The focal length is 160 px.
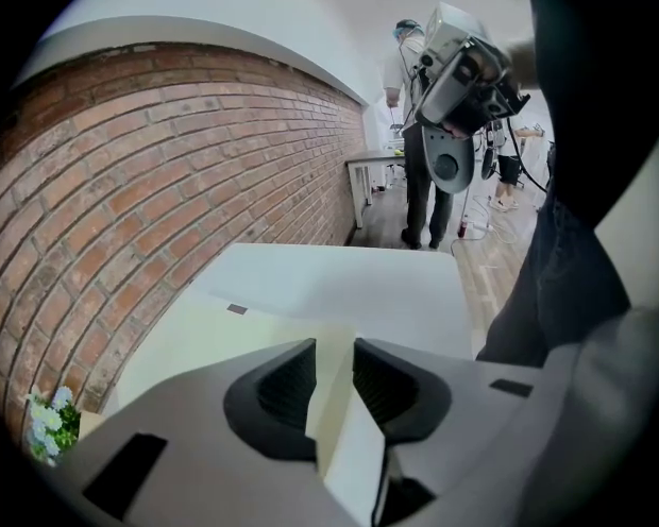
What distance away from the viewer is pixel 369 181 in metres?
2.133

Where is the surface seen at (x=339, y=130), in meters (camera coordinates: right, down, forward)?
(0.093, -1.230, 1.230)

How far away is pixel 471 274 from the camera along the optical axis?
3.469ft

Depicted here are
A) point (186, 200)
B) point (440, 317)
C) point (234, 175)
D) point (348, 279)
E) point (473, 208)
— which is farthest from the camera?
point (473, 208)

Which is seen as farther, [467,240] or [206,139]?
[467,240]

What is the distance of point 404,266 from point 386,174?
10.176 ft

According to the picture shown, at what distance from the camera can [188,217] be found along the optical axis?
13.95 inches

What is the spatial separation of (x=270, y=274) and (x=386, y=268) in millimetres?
232

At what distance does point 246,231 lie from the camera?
0.546 meters

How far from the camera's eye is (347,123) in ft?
4.564

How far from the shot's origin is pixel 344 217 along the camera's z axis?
1.520 metres

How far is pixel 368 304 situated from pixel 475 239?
1.845m

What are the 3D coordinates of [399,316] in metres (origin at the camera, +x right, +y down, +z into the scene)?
(0.095, 0.072, 0.205)

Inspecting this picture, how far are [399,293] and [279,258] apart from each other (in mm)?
267

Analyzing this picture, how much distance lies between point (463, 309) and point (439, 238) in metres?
1.438

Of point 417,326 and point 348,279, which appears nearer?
point 417,326

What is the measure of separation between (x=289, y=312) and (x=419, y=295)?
0.663 ft

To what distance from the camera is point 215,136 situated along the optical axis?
366 millimetres

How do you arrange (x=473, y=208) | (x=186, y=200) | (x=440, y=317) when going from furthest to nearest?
(x=473, y=208) > (x=186, y=200) > (x=440, y=317)

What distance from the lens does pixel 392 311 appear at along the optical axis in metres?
0.212

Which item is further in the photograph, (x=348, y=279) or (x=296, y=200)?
(x=296, y=200)

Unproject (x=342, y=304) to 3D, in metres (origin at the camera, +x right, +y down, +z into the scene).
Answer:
(0.020, 0.063, 0.241)

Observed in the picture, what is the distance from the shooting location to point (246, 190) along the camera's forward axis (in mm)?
520
